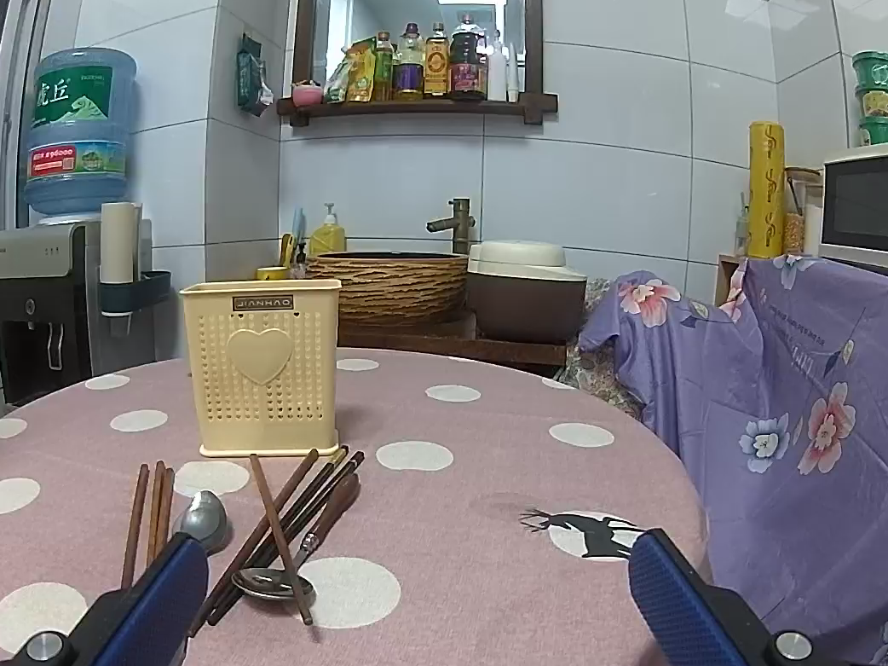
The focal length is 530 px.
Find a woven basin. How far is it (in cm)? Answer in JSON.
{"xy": [384, 286], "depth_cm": 104.0}
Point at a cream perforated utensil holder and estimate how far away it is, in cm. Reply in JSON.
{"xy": [262, 340], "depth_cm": 43.9}
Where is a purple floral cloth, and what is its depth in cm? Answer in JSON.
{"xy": [834, 518], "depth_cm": 57.3}
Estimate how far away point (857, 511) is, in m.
0.524
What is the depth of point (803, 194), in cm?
96.5
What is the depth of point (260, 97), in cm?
112.2
